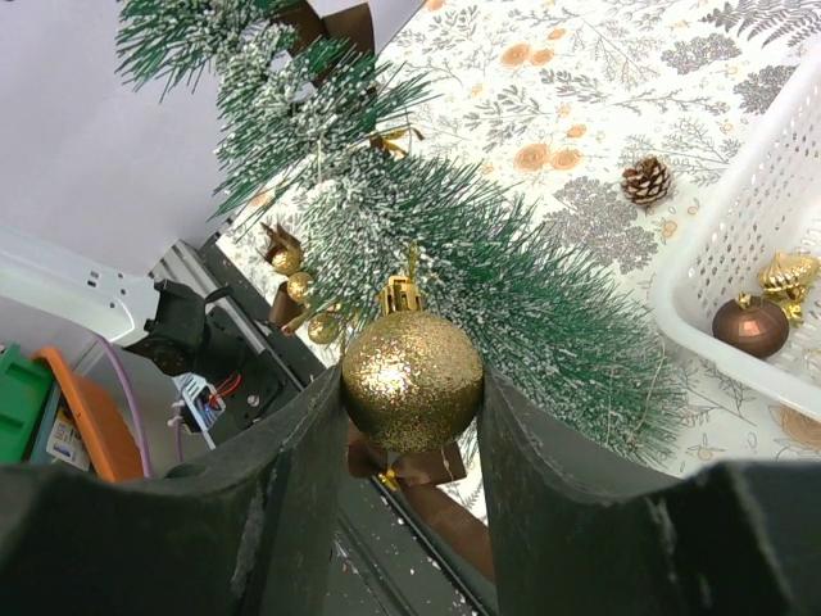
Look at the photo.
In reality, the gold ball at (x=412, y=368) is 3.6 centimetres wide.
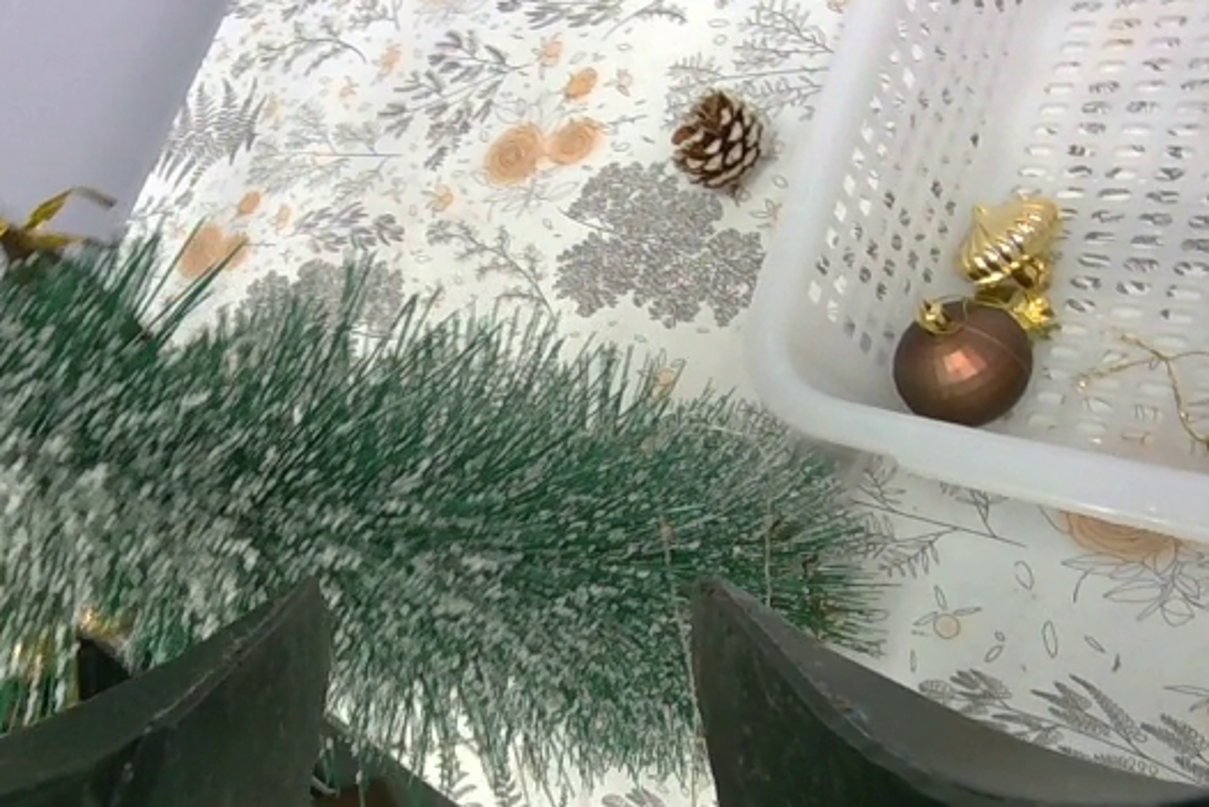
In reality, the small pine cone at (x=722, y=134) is 3.8 centimetres wide.
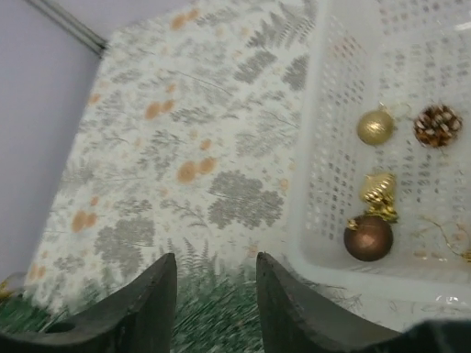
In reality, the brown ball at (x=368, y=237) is 4.6 centimetres wide.
